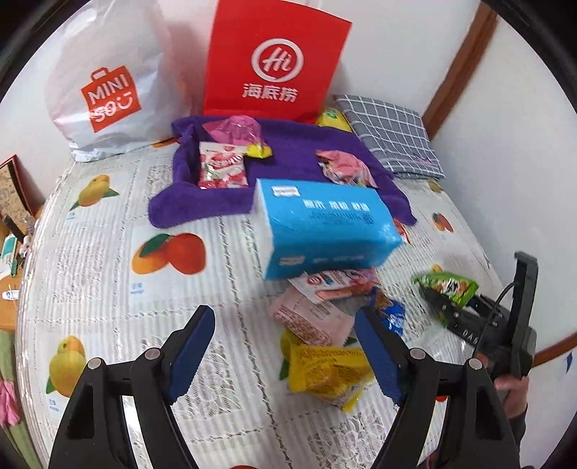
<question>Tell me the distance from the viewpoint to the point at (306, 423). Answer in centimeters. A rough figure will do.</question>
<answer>about 15 cm</answer>
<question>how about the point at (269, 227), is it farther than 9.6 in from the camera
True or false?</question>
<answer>false</answer>
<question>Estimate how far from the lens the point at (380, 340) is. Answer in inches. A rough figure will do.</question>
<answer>about 3 in</answer>
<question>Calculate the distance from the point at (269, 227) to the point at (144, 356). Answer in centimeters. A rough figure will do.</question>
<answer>about 14 cm</answer>
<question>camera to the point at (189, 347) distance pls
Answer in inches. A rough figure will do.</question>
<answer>about 3 in</answer>
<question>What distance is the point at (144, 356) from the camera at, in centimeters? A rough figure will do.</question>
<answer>about 6 cm</answer>
